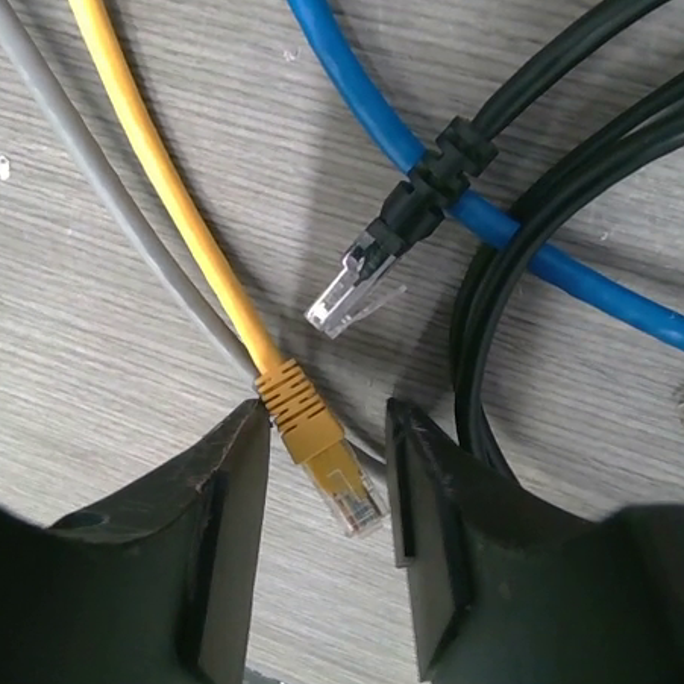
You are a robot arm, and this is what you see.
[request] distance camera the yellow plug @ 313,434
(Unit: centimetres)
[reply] about 13.7 centimetres
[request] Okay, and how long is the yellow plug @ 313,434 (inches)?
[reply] about 1.8 inches
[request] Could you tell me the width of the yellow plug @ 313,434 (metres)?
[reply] about 0.012 metres
